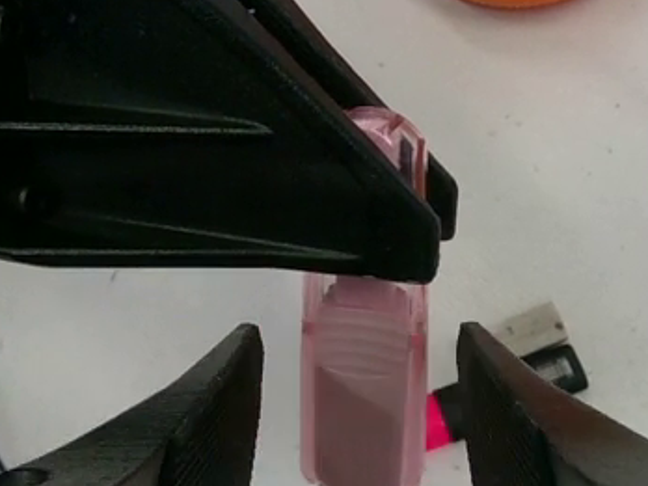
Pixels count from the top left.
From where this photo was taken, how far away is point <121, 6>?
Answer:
Around 11.6 cm.
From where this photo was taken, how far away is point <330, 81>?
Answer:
Around 13.4 cm.
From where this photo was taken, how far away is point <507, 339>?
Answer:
Around 36.5 cm.
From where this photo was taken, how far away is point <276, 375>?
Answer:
Around 40.3 cm.
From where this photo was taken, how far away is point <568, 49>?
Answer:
Around 42.2 cm.
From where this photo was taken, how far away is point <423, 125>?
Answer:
Around 43.1 cm.
